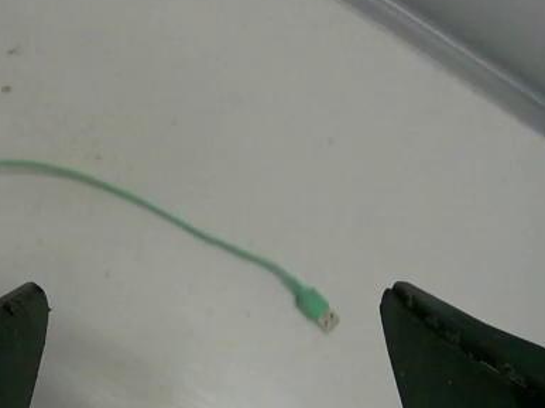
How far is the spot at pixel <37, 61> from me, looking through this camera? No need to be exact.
342 millimetres
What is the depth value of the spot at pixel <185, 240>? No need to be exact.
343 millimetres
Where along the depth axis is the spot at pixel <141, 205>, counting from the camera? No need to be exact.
339 millimetres
